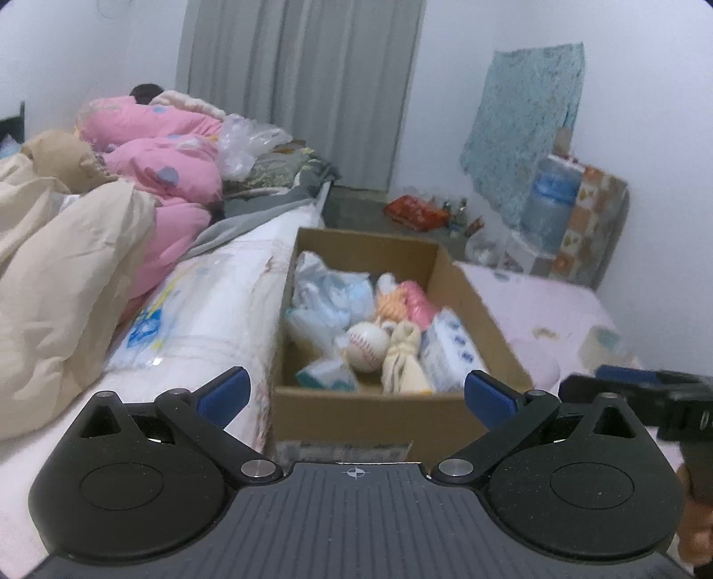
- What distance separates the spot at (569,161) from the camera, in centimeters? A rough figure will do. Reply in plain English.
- The camera sees the spot at (569,161) at a depth of 107 centimeters.
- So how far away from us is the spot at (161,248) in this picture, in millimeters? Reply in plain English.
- Seen from the camera, the spot at (161,248) lies at a depth of 379 millimeters.
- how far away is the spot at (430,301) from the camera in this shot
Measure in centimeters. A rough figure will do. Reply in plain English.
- The spot at (430,301) is at a depth of 49 centimeters.
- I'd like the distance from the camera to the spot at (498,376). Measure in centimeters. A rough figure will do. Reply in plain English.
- Relative to the camera, the spot at (498,376) sits at a depth of 29 centimeters.
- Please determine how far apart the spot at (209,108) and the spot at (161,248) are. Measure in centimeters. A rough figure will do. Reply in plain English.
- The direct distance between the spot at (209,108) and the spot at (161,248) works out to 77 centimeters.
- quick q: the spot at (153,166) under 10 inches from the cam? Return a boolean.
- false
